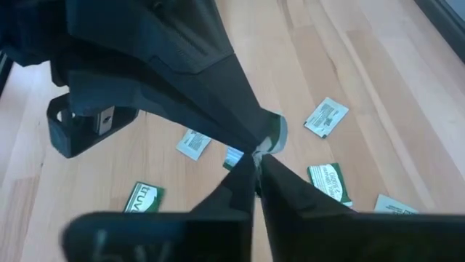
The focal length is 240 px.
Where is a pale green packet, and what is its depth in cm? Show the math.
Location: (144, 201)
Edge pixels: (130, 196), (159, 204)
Size in the image = sqrt((159 - 130)**2 + (204 - 196)**2) = 30 px
Physical size ~ 3.8 cm
Depth = focal length * physical size / size in the image = 240 * 3.8 / 30 = 30.4 cm
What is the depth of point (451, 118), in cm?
31.6
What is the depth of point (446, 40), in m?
0.38
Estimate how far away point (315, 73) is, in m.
0.36
